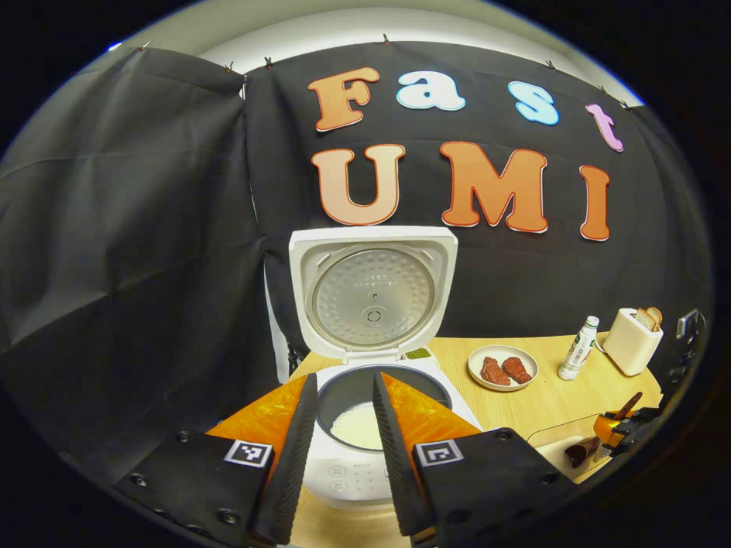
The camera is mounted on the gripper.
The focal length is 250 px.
What's the length of the vector from point (420, 376) to point (418, 440)? Use m. Leave out the unit. Answer: 0.332
Please compare point (418, 440) and point (198, 323) and say which is nearer to the camera. Answer: point (418, 440)
How far apart are point (198, 323) and point (417, 340) in real space, point to point? Use m. Leave out the unit. Answer: 0.648
